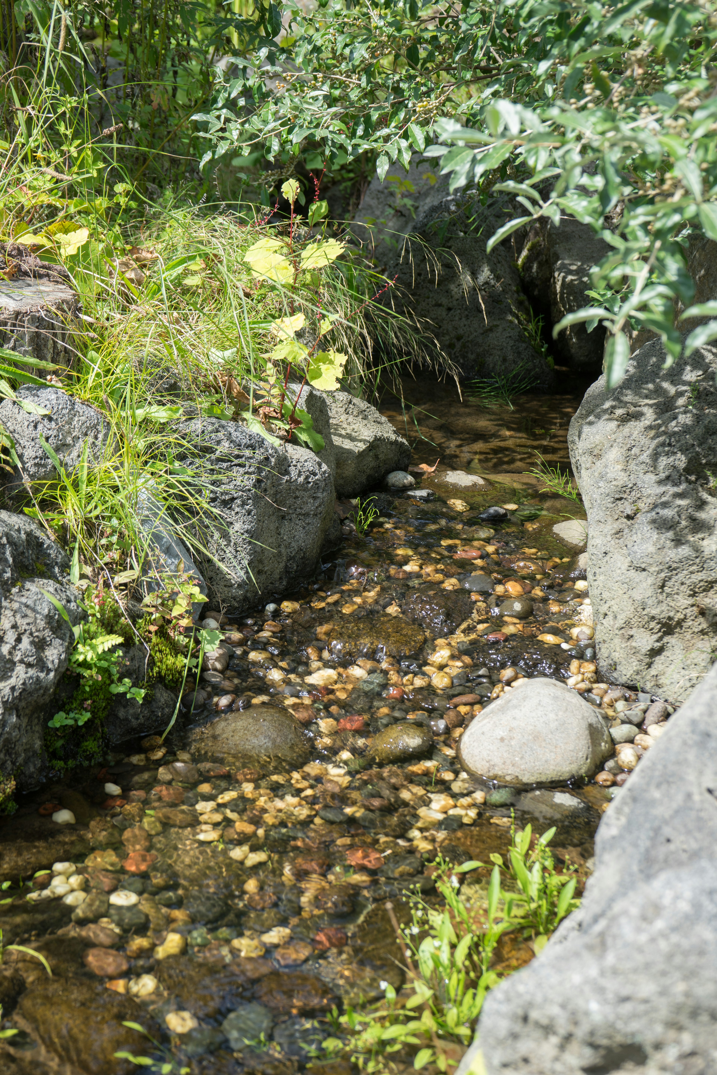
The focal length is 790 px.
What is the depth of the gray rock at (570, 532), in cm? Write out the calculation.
Endpoints: (552, 531), (587, 531)
True span ≈ 19.7 cm
Apparent span = 587 - 552 = 35 px
Depth = focal length * true span / apparent span = 790 * 19.7 / 35 = 444.7 cm
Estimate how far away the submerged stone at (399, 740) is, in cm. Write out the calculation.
Endpoints: (367, 750), (433, 736)
True span ≈ 26.0 cm
Apparent span = sqrt((433 - 367)^2 + (750 - 736)^2) = 67 px
Depth = focal length * true span / apparent span = 790 * 26.0 / 67 = 306.6 cm
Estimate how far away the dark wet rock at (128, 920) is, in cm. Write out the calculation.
Endpoints: (109, 917), (148, 917)
True span ≈ 11.5 cm
Apparent span = 148 - 109 = 39 px
Depth = focal length * true span / apparent span = 790 * 11.5 / 39 = 232.9 cm
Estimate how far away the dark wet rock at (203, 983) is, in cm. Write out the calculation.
Endpoints: (159, 981), (249, 981)
True span ≈ 24.3 cm
Apparent span = 249 - 159 = 90 px
Depth = focal length * true span / apparent span = 790 * 24.3 / 90 = 213.3 cm
